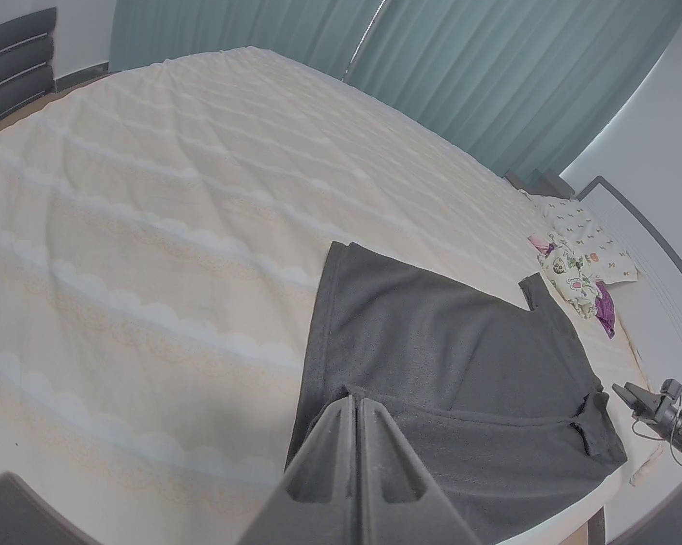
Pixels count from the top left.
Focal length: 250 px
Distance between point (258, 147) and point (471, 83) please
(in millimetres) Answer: 1505 mm
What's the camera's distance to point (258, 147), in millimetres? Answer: 328 mm
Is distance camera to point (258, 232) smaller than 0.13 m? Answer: Nope
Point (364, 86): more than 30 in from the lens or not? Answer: Yep
